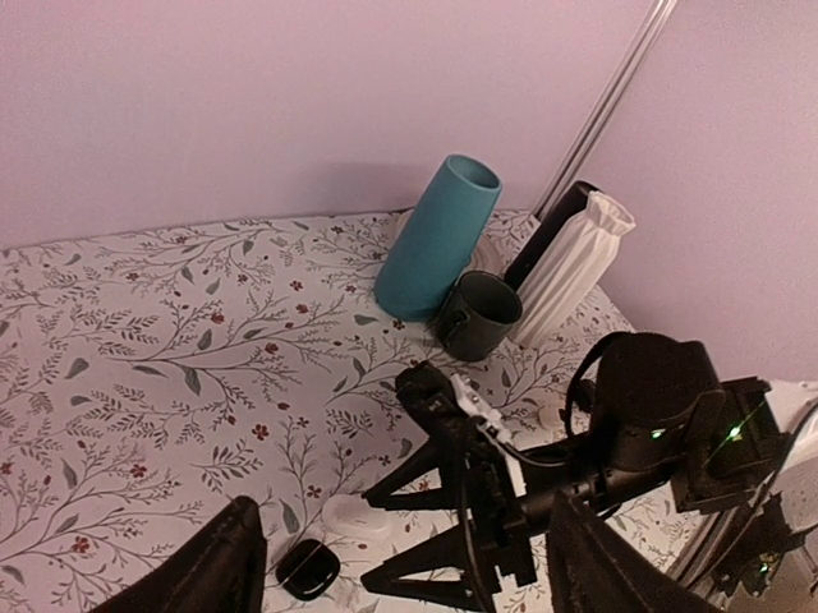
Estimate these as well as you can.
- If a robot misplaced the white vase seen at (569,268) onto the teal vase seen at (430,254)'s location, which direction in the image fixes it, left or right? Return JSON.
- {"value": "right"}
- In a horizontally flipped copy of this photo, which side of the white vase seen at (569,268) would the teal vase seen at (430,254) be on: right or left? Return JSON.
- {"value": "right"}
